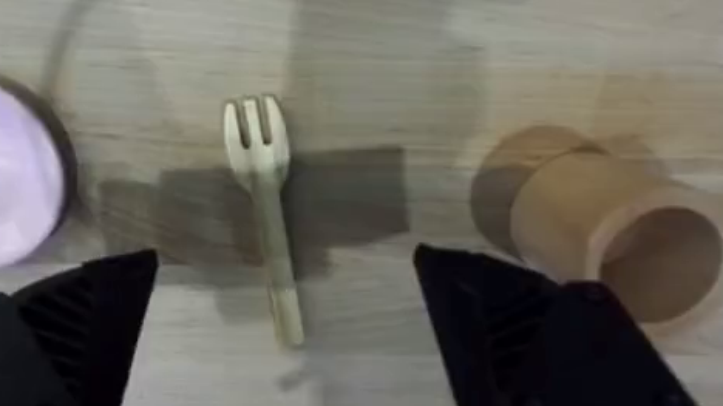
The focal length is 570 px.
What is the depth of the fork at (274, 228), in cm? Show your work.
Physical span: about 11.4 cm
Opposite edges: (247, 95), (298, 347)
Span in the image = sqrt((298 - 247)^2 + (347 - 95)^2) = 257 px
Distance = focal length * physical span / span in the image = 570 * 11.4 / 257 = 25.3 cm
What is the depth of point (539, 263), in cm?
22.6
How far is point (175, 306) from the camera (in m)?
0.254
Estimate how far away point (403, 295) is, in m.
0.258
